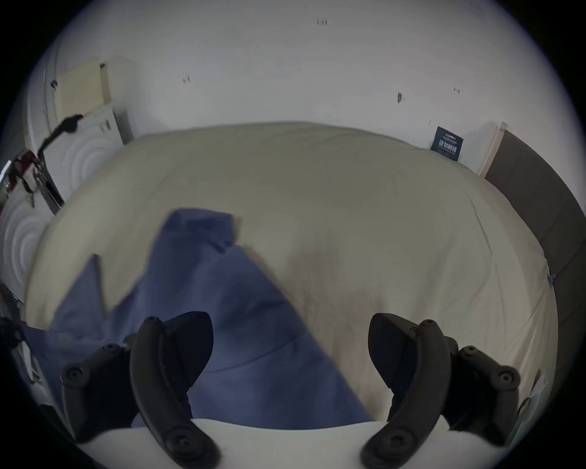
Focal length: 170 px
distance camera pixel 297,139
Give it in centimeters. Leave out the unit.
43.2
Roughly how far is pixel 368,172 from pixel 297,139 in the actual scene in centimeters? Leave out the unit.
22.7
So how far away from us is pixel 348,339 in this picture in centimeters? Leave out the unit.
13.1
